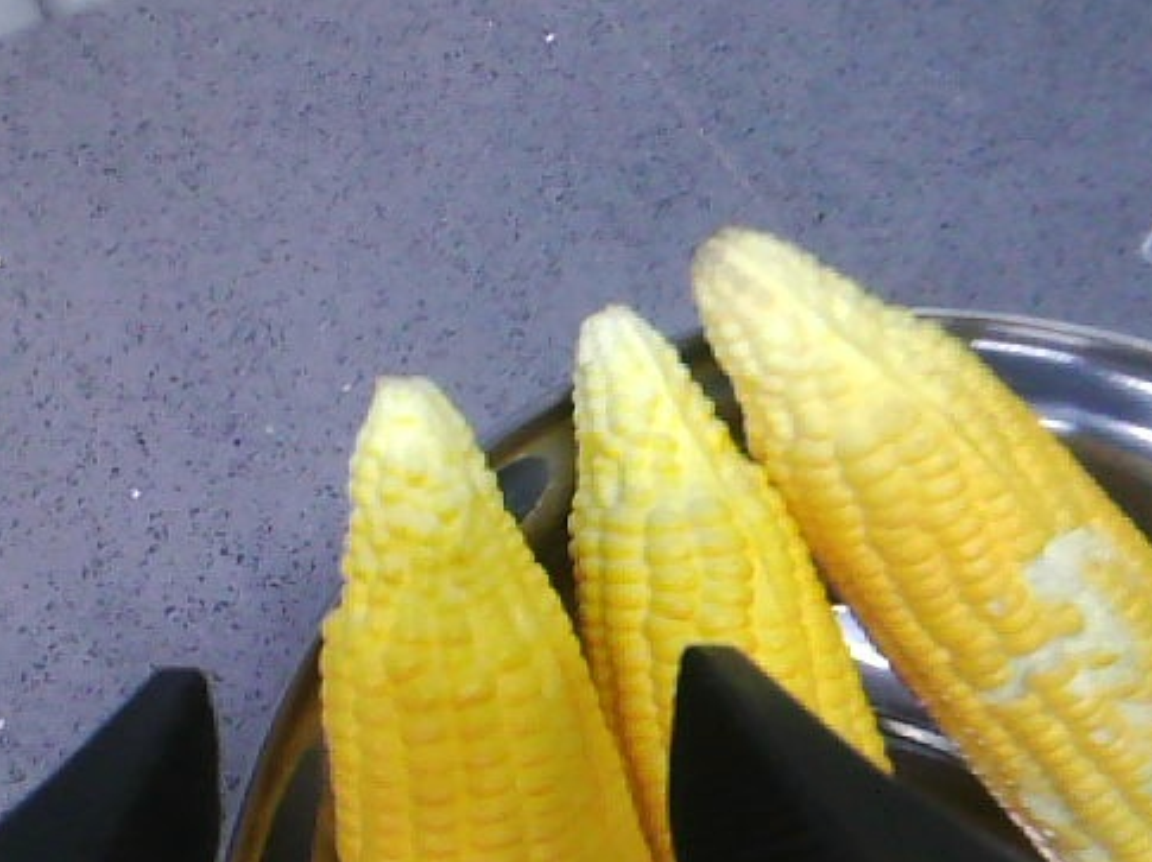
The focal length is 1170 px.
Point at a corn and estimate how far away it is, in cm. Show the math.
Location: (1013, 594)
Edges: (891, 660), (1103, 492)
Size in the image = √((1103 - 891)² + (660 - 492)²) = 270 px
Real size ≈ 4.5 cm
Depth = focal length × real size / size in the image = 1170 × 4.5 / 270 = 19.5 cm
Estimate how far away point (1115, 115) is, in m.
0.427
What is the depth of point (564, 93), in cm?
43.6
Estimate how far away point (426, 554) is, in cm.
16.3
